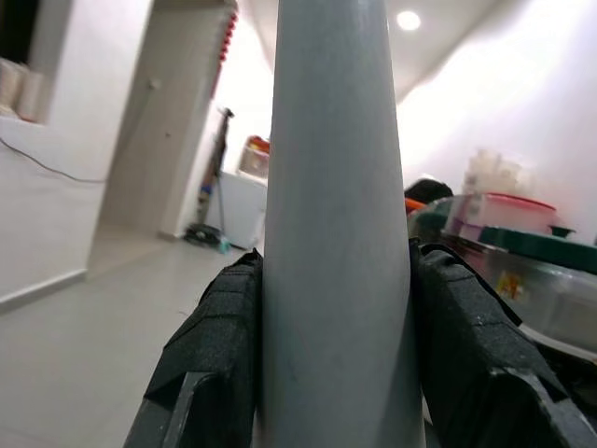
Q: Depth of the point at (358, 292) from the viewer?
(1) 15.6cm
(2) 7.6cm
A: 2
Q: Quick one: depth of the point at (374, 290)?
(1) 5.3cm
(2) 7.7cm
(3) 2.5cm
(4) 3.7cm
A: 2
Q: Find out if the point at (367, 307) is farther than 5.1cm from the camera
(1) Yes
(2) No
A: 1
Q: what's the real distance the point at (367, 307) to the point at (374, 290)
A: 0.4cm
Q: How much distance separates the camera from the point at (185, 331)?
(1) 1.8cm
(2) 13.9cm
(3) 7.0cm
(4) 3.5cm
A: 3
Q: How far back from the lens is the point at (339, 193)?
(1) 7.9cm
(2) 11.8cm
(3) 5.3cm
(4) 17.5cm
A: 1
Q: Camera-to-point at (258, 301) range?
(1) 16.2cm
(2) 8.6cm
(3) 30.6cm
(4) 4.5cm
A: 2
Q: Distance from the point at (358, 292) to the point at (185, 331)?
(1) 5.5cm
(2) 3.4cm
A: 2
